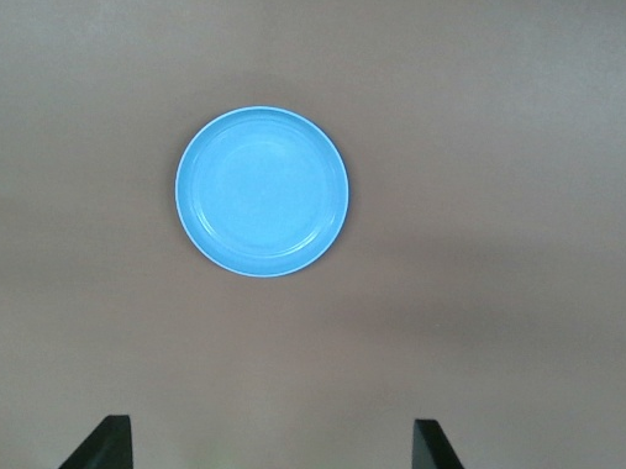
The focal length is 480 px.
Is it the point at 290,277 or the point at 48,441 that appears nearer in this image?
the point at 290,277

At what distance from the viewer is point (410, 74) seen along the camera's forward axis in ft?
1.81

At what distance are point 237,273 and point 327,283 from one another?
116 millimetres

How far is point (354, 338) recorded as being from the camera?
636 mm

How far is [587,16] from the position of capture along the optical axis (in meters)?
0.55

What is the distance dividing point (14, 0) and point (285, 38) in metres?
0.29

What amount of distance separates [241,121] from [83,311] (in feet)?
1.05

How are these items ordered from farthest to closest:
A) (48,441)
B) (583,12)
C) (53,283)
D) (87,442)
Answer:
1. (48,441)
2. (53,283)
3. (583,12)
4. (87,442)

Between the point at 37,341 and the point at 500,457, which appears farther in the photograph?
the point at 500,457

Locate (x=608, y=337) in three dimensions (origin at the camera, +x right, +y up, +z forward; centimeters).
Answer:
(40.7, -14.3, 65.3)

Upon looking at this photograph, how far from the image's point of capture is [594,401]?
679 mm

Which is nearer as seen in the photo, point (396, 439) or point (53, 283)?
point (53, 283)

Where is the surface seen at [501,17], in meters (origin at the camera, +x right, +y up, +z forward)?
(0.211, 0.242, 0.542)

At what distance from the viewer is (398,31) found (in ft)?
1.78

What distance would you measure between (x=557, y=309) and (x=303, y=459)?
415 millimetres

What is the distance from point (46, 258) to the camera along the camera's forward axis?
58.9 centimetres

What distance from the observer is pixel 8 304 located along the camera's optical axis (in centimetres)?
60.2

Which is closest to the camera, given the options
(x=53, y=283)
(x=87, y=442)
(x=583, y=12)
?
(x=87, y=442)

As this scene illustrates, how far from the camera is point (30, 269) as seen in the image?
592 millimetres

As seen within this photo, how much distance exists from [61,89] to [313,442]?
0.56 metres

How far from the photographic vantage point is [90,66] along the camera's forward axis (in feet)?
1.76

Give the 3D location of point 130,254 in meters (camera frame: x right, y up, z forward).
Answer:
(-0.228, -0.026, 0.593)

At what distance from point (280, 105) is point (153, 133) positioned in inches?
5.96
